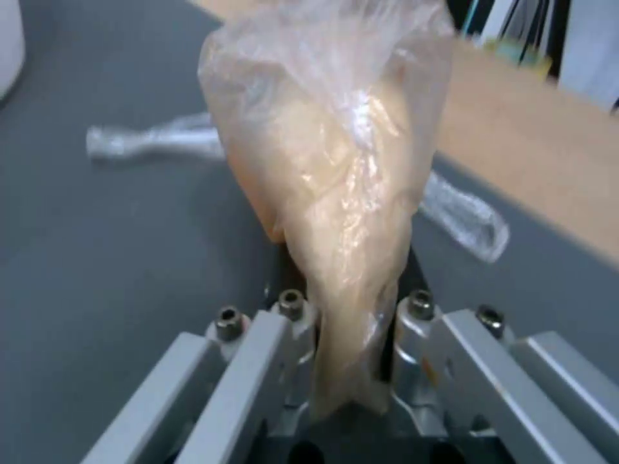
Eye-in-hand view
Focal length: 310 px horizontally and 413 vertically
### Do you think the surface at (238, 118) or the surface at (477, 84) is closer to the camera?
the surface at (238, 118)

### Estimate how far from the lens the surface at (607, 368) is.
around 0.146 m

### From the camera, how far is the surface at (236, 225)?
around 0.149 m

